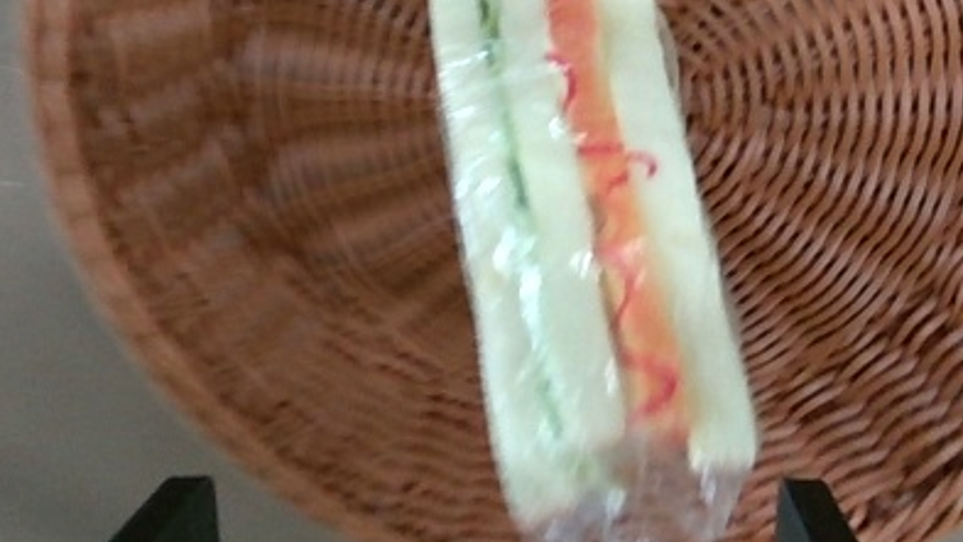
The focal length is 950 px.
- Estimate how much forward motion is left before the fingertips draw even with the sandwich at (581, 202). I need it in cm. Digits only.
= 3.4
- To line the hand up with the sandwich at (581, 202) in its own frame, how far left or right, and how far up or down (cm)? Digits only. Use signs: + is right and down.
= (1.4, -4.5)
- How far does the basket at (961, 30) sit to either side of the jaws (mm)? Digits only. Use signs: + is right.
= 121
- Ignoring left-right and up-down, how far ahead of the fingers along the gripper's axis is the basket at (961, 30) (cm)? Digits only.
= 11.5
